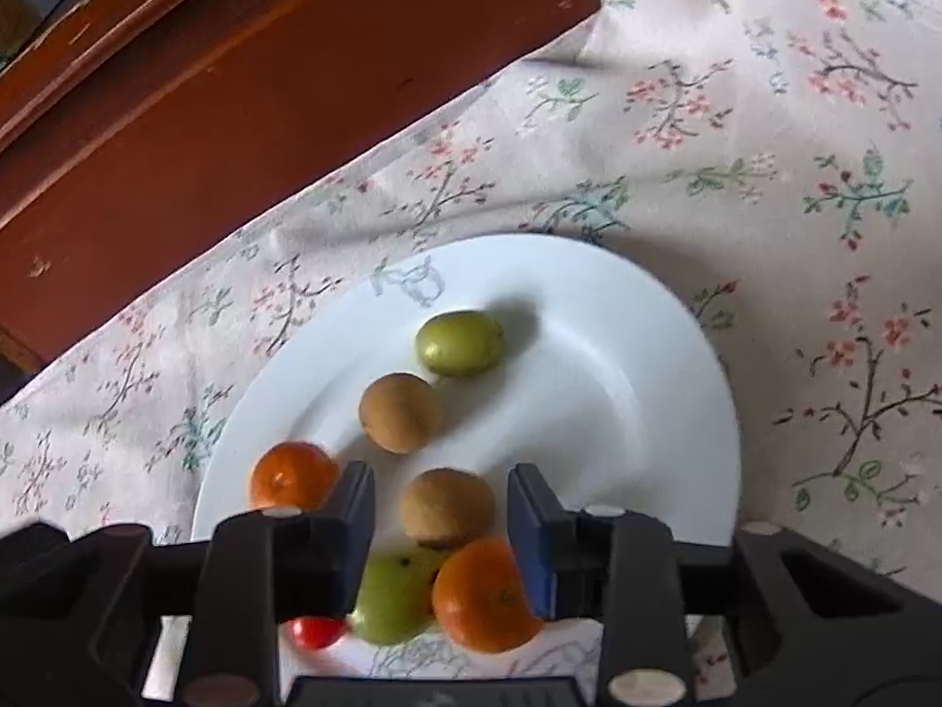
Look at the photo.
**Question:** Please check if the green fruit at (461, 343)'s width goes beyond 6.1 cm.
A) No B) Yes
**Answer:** A) No

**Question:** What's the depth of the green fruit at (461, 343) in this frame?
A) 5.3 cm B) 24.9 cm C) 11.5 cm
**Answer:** B) 24.9 cm

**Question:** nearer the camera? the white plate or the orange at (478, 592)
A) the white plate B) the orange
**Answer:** B) the orange

